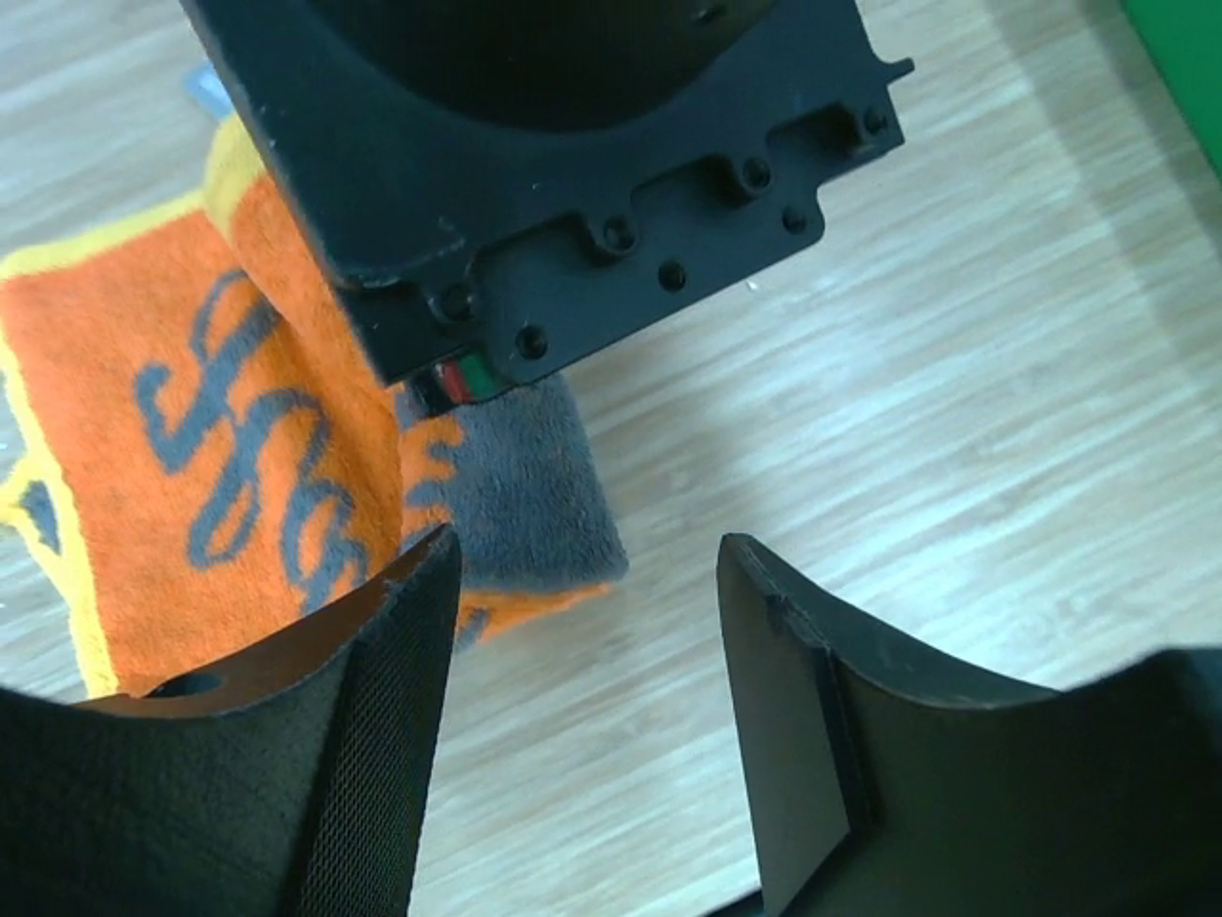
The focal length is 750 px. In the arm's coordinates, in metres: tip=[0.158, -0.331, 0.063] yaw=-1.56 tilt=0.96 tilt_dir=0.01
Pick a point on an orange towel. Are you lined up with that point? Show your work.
Orange towel: pixel (222, 472)
Spot straight below the gripper: (596, 550)
Gap right in the picture ≈ -0.093 m
Gap up in the picture ≈ 0.019 m
Picture right, in the arm's axes = (cos(yaw), sin(yaw)) = (cos(-1.56), sin(-1.56)) = (0.011, -1.000)
Picture up, in the arm's axes = (-sin(yaw), cos(yaw)) = (1.000, 0.011)
Move = gap right · picture right + gap up · picture up = -0.093 · (0.011, -1.000) + 0.019 · (1.000, 0.011) = (0.018, 0.093) m
Target = tip + move = (0.158, -0.331) + (0.018, 0.093) = (0.176, -0.238) m
Distance to move = √(0.018² + 0.093²) = 0.095 m
Lined up (within 0.02 m)? 0.095 ≥ 0.02, so no
